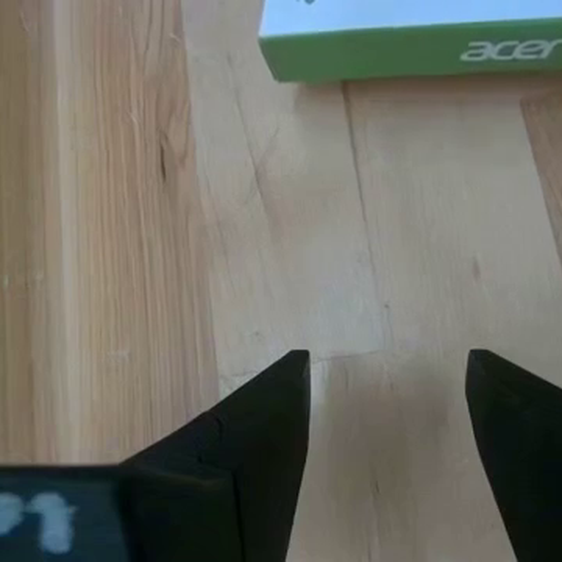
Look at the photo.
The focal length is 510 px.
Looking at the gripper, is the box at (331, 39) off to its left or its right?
Left.

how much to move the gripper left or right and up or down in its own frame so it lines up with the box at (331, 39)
1.4 cm to the left and 6.9 cm up.

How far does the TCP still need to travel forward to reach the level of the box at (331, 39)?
3.0 cm.

